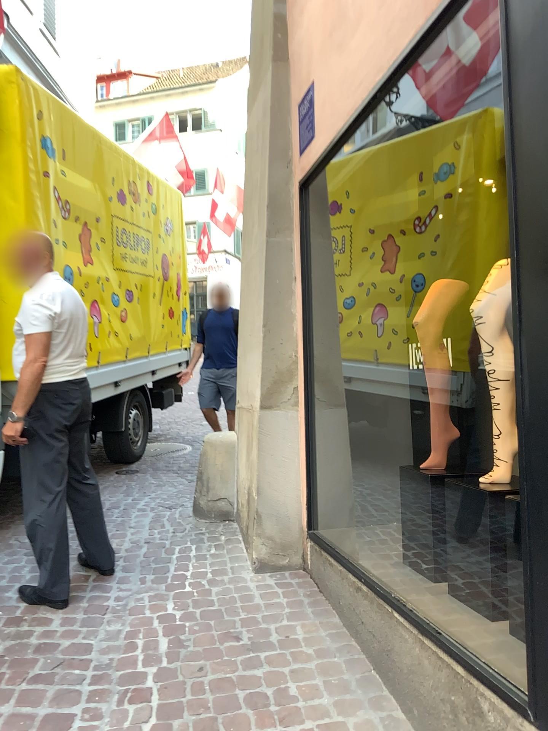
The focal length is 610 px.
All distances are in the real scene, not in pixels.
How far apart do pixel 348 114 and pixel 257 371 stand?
1.54m

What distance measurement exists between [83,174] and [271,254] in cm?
187

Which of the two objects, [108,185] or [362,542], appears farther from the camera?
[108,185]

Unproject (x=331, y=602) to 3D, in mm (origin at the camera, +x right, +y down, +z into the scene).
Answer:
(249, 1062, 2693)

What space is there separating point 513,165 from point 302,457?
206 centimetres

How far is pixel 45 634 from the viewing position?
97.9 inches

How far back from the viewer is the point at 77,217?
426 centimetres

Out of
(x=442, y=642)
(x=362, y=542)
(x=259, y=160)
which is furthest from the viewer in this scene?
(x=259, y=160)

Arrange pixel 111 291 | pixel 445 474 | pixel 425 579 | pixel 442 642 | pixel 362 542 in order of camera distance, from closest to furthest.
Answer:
pixel 442 642 → pixel 425 579 → pixel 445 474 → pixel 362 542 → pixel 111 291

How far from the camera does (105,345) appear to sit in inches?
189

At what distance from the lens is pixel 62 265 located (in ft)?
13.2

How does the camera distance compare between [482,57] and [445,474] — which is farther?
[445,474]

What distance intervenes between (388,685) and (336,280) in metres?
1.92

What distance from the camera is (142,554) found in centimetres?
328

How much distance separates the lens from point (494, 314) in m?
2.04

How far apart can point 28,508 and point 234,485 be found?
127 cm

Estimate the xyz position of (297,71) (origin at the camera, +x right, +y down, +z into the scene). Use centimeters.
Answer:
(11, -149, 309)

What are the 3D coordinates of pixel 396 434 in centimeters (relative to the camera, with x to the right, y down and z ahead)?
(64, 37, 320)

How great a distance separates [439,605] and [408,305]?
166 cm

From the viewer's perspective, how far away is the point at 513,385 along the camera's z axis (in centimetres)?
142

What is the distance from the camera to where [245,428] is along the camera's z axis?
143 inches

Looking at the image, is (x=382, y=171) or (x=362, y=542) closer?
(x=362, y=542)

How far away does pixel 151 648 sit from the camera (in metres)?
2.38
